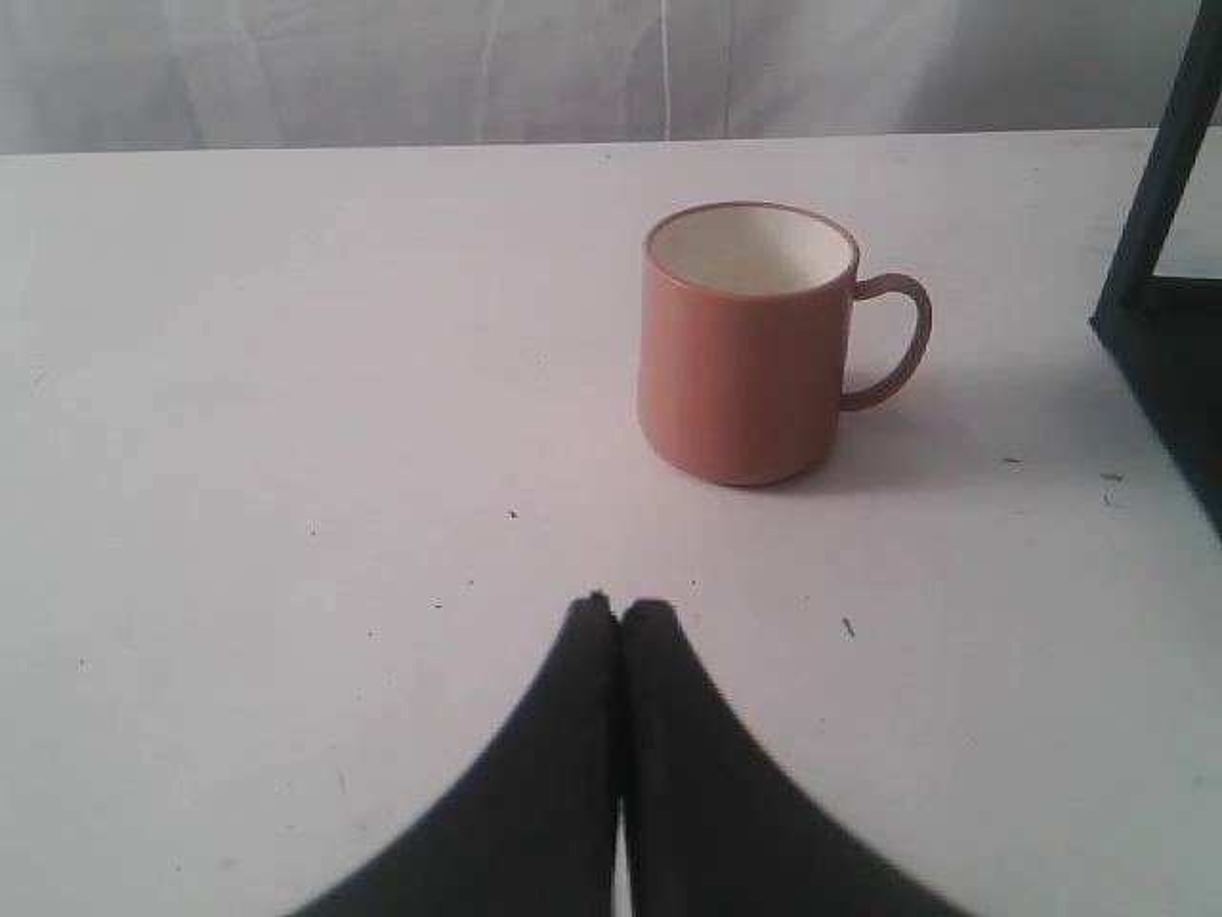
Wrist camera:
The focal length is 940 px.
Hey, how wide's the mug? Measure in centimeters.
11.3
